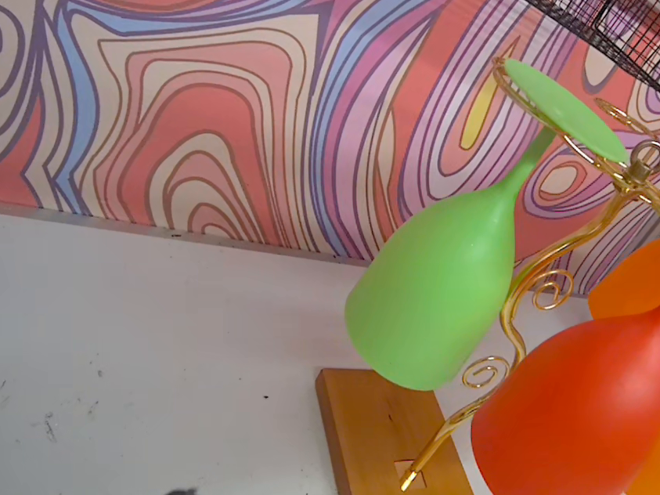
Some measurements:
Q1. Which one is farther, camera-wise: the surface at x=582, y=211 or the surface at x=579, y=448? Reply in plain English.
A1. Looks like the surface at x=582, y=211.

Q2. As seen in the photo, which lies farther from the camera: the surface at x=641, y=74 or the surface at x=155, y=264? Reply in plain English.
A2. The surface at x=155, y=264.

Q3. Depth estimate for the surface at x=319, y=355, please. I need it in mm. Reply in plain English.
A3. About 558 millimetres from the camera.

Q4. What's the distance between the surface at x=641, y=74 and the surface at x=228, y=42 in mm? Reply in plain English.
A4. Straight line: 412 millimetres.

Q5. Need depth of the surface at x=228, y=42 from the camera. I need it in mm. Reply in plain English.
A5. Approximately 535 millimetres.

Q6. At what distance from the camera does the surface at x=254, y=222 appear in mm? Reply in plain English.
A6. Roughly 665 millimetres.

